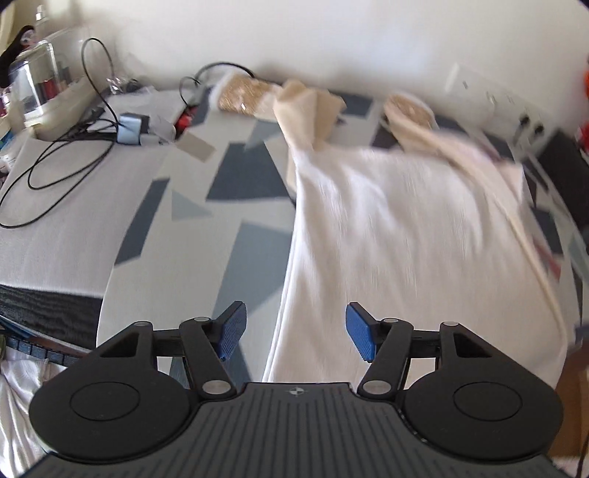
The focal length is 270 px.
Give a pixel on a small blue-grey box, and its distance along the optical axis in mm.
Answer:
[129,128], 393 mm

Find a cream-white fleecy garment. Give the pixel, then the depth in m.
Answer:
(405, 239), 0.323 m

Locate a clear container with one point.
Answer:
[37, 88]

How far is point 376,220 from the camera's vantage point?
31.5cm

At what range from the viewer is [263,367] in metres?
0.240

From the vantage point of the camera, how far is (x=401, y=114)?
469 mm

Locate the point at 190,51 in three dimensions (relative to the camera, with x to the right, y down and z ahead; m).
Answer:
(-0.234, -0.426, 0.466)

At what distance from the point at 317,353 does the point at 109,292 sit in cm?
22.0

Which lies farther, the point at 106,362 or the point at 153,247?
the point at 153,247

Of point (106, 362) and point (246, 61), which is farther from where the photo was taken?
point (246, 61)

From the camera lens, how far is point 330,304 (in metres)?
0.275

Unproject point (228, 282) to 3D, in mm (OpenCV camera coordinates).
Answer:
(-71, 41, 281)

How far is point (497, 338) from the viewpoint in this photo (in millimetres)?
268

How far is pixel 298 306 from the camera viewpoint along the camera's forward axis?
26.8 centimetres

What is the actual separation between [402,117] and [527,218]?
341 millimetres

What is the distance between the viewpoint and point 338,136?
450mm

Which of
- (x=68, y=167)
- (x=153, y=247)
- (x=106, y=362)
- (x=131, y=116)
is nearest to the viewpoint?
(x=106, y=362)

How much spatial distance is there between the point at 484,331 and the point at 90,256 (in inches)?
19.13

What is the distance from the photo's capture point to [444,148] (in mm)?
409

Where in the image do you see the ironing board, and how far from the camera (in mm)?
(235,205), 340 mm

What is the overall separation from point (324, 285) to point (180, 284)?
149 millimetres
